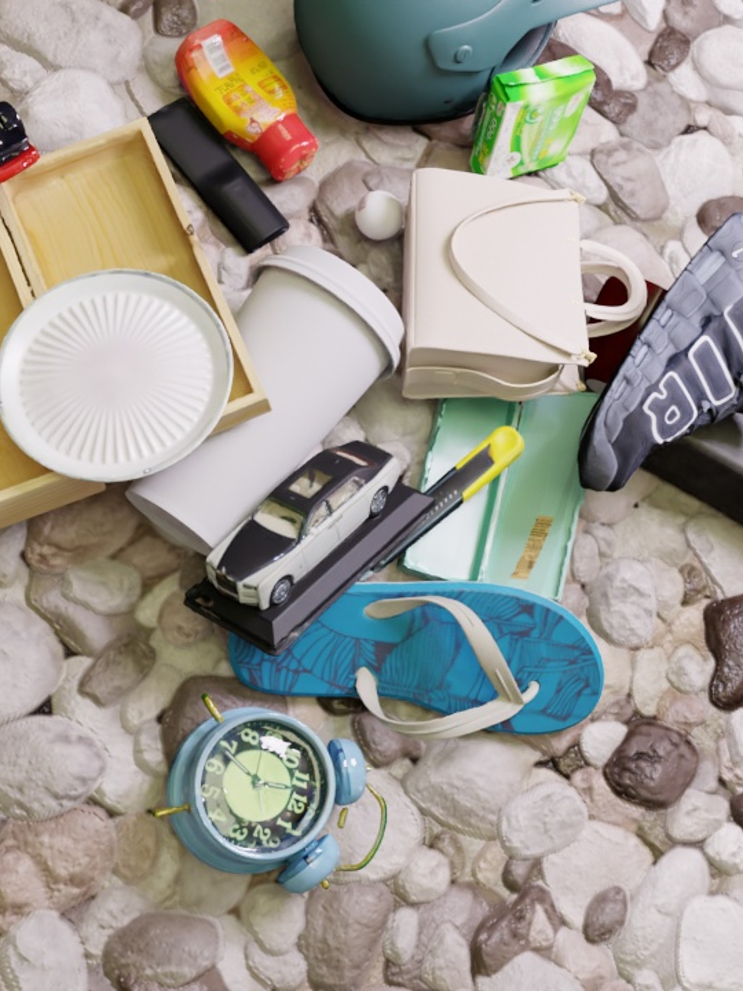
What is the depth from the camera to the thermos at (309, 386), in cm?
93.9
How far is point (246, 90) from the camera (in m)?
1.016
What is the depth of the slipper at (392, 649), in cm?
93.5
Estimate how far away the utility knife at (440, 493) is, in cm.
98.5
